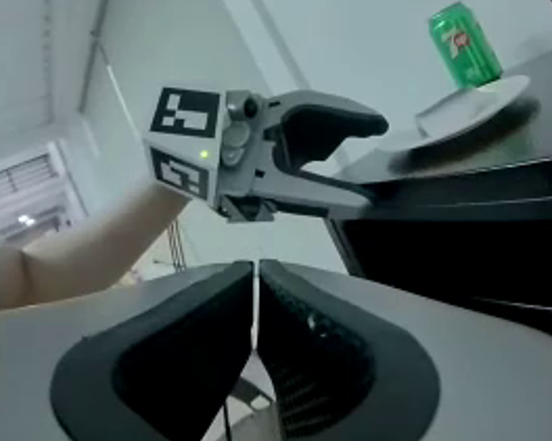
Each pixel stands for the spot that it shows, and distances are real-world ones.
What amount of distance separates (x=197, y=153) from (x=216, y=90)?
0.066 metres

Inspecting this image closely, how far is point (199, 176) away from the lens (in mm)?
237

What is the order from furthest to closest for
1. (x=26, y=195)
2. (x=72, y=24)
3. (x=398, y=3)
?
1. (x=26, y=195)
2. (x=72, y=24)
3. (x=398, y=3)

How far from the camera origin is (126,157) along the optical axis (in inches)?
100.42

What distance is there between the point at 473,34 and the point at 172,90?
36.9 centimetres

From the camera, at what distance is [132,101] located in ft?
6.391

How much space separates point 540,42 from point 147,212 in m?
0.594

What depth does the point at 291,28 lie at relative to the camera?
64.4cm

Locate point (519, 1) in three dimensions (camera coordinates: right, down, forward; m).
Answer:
(0.384, -0.296, 0.335)

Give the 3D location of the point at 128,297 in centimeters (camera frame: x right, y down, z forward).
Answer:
(-4.2, 2.4, 9.0)

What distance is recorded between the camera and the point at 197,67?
1.264 metres

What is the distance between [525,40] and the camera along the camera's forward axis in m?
0.364

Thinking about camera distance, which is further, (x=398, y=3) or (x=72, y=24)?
(x=72, y=24)

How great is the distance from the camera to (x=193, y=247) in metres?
2.382

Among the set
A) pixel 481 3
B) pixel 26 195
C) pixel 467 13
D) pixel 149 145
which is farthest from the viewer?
pixel 26 195

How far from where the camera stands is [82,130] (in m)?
3.309

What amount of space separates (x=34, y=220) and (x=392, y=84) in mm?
5452

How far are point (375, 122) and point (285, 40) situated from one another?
0.556 m

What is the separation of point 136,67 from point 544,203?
81.27 inches

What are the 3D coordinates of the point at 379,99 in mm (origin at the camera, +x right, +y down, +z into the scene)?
(219, -240, 605)

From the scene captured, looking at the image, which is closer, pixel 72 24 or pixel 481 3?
pixel 481 3

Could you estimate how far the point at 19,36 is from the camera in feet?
6.151

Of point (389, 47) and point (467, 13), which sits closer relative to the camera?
point (467, 13)
